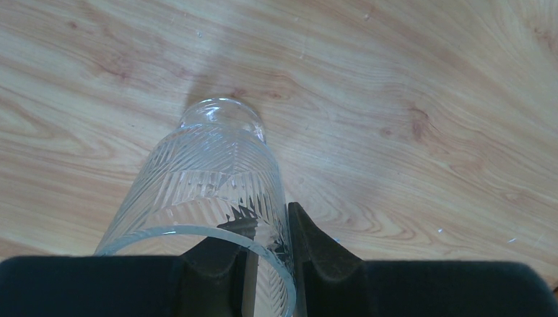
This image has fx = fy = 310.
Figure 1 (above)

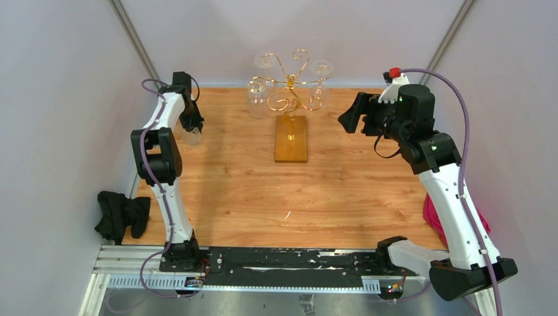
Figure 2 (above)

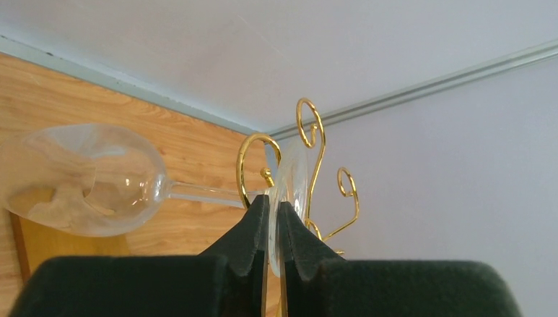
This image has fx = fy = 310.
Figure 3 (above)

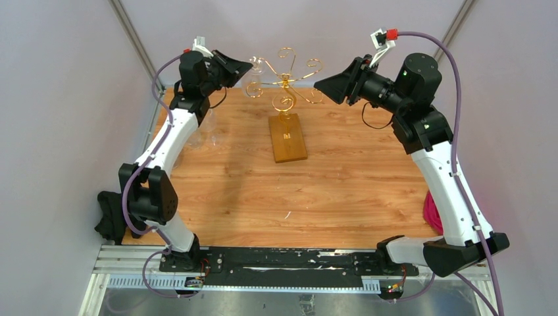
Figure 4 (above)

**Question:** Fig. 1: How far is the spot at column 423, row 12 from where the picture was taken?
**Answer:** The spot at column 423, row 12 has a depth from the camera of 16.5 centimeters.

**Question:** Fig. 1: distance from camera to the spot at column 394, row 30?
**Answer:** Seen from the camera, the spot at column 394, row 30 lies at a depth of 16.9 centimeters.

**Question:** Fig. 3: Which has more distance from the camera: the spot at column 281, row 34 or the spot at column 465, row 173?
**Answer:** Given the spot at column 465, row 173 and the spot at column 281, row 34, the farther one from the lens is the spot at column 465, row 173.

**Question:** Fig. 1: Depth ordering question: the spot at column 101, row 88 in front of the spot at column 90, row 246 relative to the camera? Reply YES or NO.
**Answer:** YES

